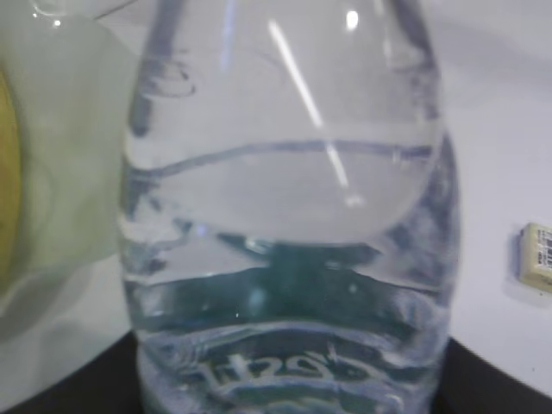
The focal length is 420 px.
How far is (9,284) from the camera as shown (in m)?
0.187

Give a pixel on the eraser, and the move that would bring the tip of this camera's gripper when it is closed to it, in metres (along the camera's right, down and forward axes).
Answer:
(536, 255), offset (0.127, 0.000, 0.093)

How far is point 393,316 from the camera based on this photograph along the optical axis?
9.3cm

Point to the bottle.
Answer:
[290,216]

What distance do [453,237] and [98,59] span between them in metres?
0.256

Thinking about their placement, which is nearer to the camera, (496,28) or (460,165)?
(460,165)

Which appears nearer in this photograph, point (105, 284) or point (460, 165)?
point (105, 284)

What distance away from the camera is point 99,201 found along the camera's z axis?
0.224 m

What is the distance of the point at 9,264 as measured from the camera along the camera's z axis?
7.43 inches

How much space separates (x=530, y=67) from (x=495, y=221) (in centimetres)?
16.6

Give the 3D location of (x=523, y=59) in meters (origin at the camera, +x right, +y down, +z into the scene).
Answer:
(0.195, -0.105, 0.339)

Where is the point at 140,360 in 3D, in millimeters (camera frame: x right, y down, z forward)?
(-24, 30, 76)

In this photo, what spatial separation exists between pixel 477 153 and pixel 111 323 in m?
0.229

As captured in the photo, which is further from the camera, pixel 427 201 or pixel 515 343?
pixel 427 201

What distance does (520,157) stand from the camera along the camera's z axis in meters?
0.270

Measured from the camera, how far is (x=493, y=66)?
1.079 feet

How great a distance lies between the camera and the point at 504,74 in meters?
0.324

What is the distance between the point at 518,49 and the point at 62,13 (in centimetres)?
36.2

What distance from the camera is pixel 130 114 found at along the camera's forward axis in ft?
0.888
